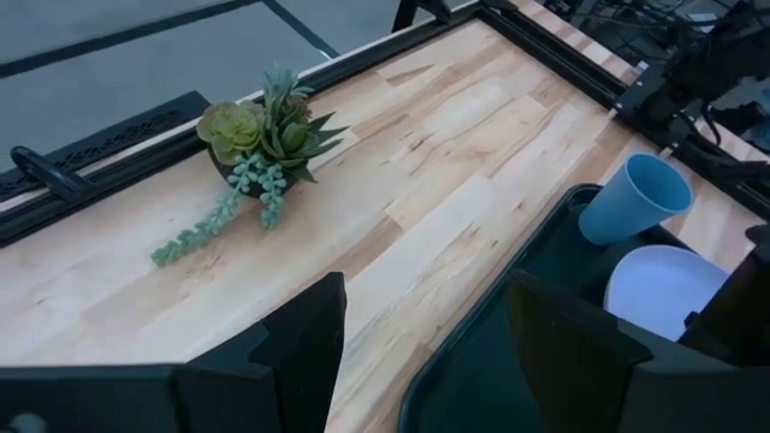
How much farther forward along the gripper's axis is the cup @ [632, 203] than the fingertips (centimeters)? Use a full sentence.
The axial distance from the jaws to the cup @ [632, 203] is 31.4 centimeters.
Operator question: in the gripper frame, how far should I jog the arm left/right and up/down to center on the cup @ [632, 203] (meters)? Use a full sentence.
Move the gripper 0.259 meters to the right and 0.073 meters down.
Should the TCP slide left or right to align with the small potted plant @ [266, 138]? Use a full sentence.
From the hand's current position, the small potted plant @ [266, 138] is to the left.
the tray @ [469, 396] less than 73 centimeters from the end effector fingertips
yes
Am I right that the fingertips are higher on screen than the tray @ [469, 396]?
Yes.
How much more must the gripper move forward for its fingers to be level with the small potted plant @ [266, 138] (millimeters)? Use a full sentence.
Looking down the gripper's axis, the fingertips are behind the small potted plant @ [266, 138] by 270 millimeters.
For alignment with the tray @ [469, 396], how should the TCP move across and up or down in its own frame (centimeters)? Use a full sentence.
It's 6.6 centimeters to the right and 22.5 centimeters down in the gripper's frame.
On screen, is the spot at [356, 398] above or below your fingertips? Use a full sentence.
The spot at [356, 398] appears below the fingertips in the camera image.
